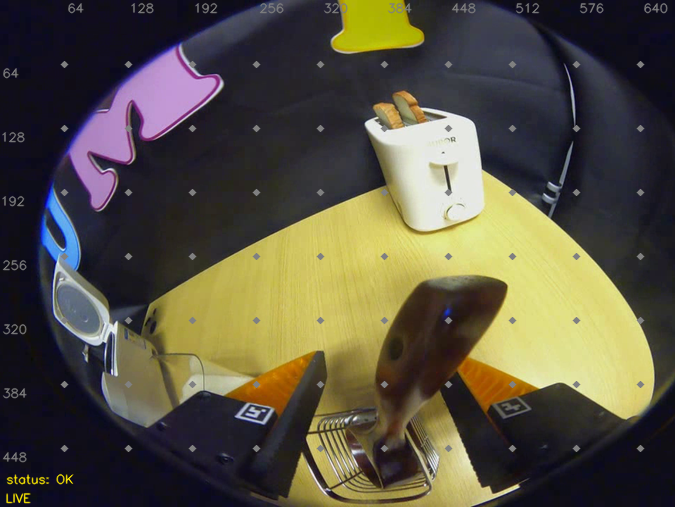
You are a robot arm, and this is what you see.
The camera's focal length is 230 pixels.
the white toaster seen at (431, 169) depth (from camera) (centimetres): 23.1
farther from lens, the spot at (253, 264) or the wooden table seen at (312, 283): spot at (253, 264)
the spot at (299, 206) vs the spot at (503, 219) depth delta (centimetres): 20.0
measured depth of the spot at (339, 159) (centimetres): 39.7
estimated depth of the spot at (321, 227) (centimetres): 44.5
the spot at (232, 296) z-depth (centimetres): 41.5
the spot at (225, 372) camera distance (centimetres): 24.7
